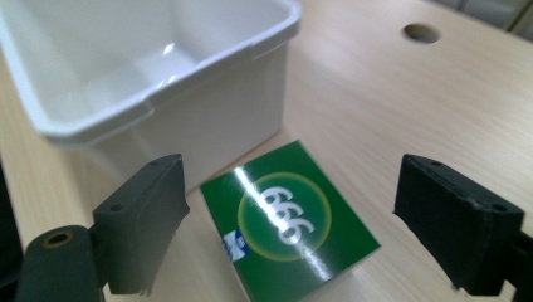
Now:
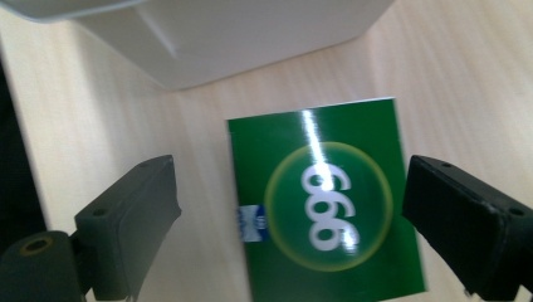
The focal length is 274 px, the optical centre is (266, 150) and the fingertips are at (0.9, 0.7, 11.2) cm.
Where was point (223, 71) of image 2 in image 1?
[192, 177]
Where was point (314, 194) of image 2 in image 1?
[272, 208]
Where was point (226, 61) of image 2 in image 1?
[193, 166]
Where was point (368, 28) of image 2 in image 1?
[282, 119]
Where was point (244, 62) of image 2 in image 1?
[206, 166]
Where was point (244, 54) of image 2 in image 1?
[204, 158]
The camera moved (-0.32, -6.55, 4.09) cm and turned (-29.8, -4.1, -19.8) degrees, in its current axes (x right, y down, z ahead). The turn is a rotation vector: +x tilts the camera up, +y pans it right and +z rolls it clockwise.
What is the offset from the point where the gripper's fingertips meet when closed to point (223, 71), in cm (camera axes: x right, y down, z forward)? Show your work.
Match in image 1: (192, 177)
Lens distortion: small
Without the rotation = (192, 177) rotated by (29.8, 4.1, 19.8) degrees = (227, 3)
Parallax in y = 3 - 71 = -68 px
Pixels from centre = 3 - 150 = -147 px
Depth = (focal length * move down - pixels from centre * move ahead) / parallax = (274 * (-6.55) - (-147) * 4.09) / (-68) = (-1794.7 - (-601.23)) / (-68) = -1193.47 / (-68) = 17.6 cm
Right of the camera = (x - centre x) * depth / focal length = (223 - 266) * 17.6 / 274 = -2.8 cm
Down from the camera = (y - centre y) * depth / focal length = (71 - 150) * 17.6 / 274 = -5.1 cm
From the fingertips = (right, down, depth) - fingertips = (-2.8, -5.1, 17.6) - (0.9, 0.7, 11.2) = (-3.7, -5.8, 6.4) cm
Between the fingers? no
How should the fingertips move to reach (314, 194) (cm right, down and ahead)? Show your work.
Match in image 1: (272, 208)
Lens distortion: small
Without the rotation = (272, 208) rotated by (29.8, 4.1, 19.8) degrees = (297, 67)
Parallax in y = 67 - 194 = -127 px
Pixels from centre = 67 - 150 = -83 px
Depth = (focal length * move down - pixels from centre * move ahead) / parallax = (274 * (-6.55) - (-83) * 4.09) / (-127) = (-1794.7 - (-339.47)) / (-127) = -1455.23 / (-127) = 11.5 cm
Right of the camera = (x - centre x) * depth / focal length = (314 - 266) * 11.5 / 274 = 2.0 cm
Down from the camera = (y - centre y) * depth / focal length = (194 - 150) * 11.5 / 274 = 1.8 cm
From the fingertips = (right, down, depth) - fingertips = (2.0, 1.8, 11.5) - (0.9, 0.7, 11.2) = (1.1, 1.1, 0.3) cm
Between the fingers? maybe
